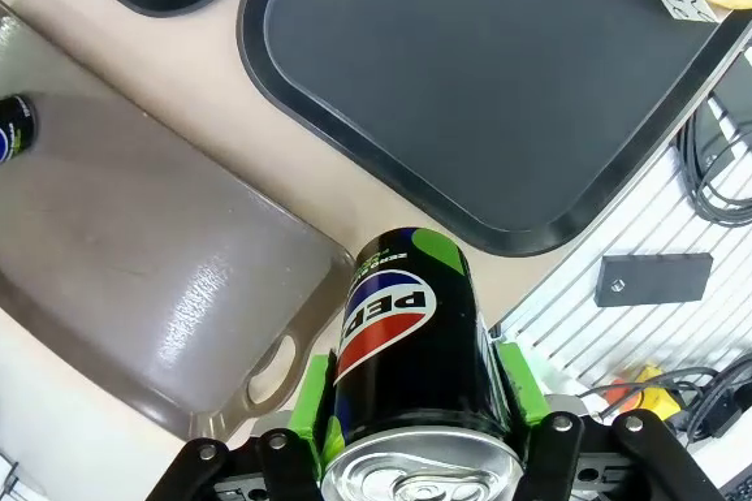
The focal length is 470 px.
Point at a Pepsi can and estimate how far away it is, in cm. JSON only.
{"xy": [416, 452], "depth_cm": 9.4}
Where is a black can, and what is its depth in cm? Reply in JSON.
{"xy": [7, 119], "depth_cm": 25.7}
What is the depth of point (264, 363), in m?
0.379
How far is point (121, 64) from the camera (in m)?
0.277
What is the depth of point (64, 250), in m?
0.342
